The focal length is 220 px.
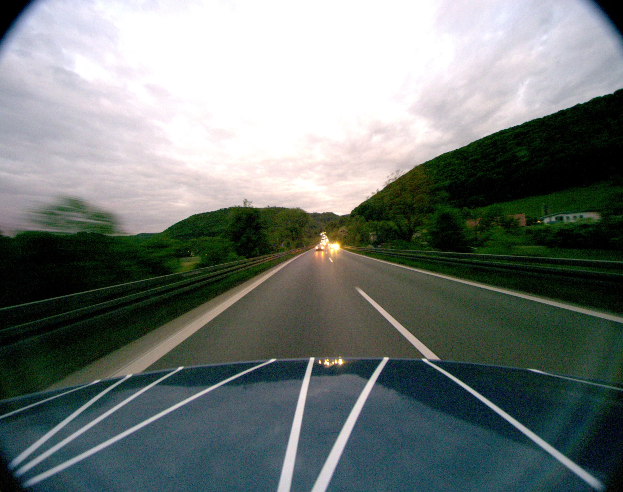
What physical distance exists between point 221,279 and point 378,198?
26238 mm

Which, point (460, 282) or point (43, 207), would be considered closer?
point (460, 282)

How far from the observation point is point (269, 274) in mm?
13008

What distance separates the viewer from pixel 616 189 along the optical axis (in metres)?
44.4

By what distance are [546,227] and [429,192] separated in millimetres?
57595

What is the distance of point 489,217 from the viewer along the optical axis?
72.8 meters

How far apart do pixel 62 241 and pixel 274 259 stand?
531 inches

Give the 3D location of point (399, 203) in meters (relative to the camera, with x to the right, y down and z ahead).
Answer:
(12.66, -6.52, 32.03)

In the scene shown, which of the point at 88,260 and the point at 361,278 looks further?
the point at 88,260

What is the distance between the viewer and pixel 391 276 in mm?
10782

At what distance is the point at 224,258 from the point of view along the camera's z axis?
23981mm

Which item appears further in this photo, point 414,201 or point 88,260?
point 414,201

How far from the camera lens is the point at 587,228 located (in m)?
53.1

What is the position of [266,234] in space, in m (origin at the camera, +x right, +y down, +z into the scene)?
(-8.23, -2.55, 39.20)

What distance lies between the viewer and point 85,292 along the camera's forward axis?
1013cm

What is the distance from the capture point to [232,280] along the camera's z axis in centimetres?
893

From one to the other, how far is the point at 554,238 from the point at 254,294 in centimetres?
8282

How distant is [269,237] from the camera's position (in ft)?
129

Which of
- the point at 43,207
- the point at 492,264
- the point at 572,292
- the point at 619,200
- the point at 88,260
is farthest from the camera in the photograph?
the point at 619,200

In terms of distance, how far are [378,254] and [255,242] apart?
20.7 metres

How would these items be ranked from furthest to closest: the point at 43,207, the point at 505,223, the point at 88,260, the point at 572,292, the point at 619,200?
the point at 505,223 → the point at 619,200 → the point at 88,260 → the point at 43,207 → the point at 572,292

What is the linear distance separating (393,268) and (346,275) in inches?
166

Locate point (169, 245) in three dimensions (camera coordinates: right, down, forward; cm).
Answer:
(-910, -17, 1392)
